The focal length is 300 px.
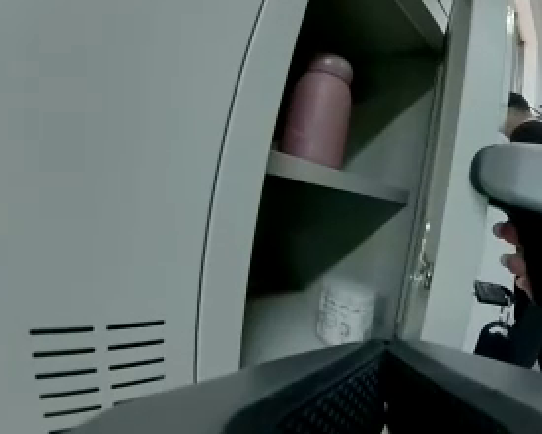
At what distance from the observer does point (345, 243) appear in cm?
47.1

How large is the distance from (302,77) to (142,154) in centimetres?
24.5

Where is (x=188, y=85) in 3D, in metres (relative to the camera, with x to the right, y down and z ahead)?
(-0.045, -0.065, 0.152)

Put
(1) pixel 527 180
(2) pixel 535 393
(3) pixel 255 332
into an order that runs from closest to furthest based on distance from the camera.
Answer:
(2) pixel 535 393 → (1) pixel 527 180 → (3) pixel 255 332

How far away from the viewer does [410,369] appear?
7.8cm

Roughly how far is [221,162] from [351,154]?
13.58 inches

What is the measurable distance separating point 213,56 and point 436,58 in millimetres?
361

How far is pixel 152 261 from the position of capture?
0.159m

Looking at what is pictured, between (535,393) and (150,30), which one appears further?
(150,30)

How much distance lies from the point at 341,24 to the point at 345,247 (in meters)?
0.331

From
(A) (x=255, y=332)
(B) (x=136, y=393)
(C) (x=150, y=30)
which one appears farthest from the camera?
(A) (x=255, y=332)

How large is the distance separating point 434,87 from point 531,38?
20.758ft

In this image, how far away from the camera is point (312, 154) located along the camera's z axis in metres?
0.326

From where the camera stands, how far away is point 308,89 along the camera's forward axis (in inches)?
12.79

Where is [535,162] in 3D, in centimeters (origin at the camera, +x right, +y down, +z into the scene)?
(10.6, -2.2, 8.8)

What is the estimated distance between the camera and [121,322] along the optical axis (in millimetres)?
153

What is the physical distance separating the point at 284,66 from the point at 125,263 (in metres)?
0.143

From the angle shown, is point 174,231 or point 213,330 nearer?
point 174,231

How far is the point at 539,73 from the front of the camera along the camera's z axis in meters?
4.020

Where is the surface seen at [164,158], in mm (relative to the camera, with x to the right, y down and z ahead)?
(-54, -28, 154)

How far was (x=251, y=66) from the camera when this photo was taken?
0.554ft

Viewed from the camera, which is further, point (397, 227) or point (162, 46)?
point (397, 227)

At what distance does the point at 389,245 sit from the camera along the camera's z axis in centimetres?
41.8
